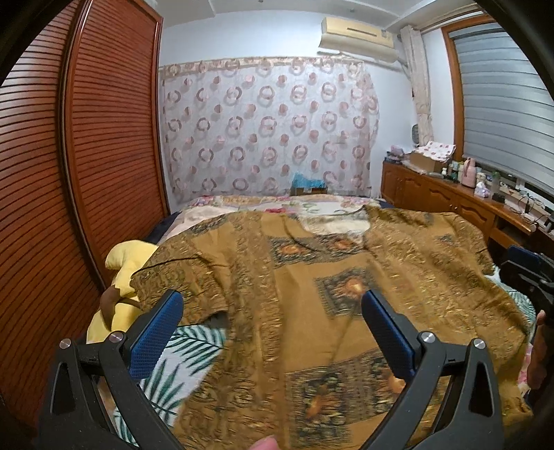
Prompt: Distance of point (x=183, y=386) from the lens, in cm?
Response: Estimated at 16 centimeters.

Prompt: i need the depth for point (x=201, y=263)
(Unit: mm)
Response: 303 millimeters or so.

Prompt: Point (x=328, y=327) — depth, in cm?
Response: 21 centimeters, roughly.

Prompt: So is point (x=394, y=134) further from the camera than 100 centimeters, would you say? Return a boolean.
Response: True

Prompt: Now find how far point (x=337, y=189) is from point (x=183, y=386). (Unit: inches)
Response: About 86 inches apart.

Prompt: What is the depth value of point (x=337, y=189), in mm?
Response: The camera is 2120 millimeters from point (x=337, y=189).

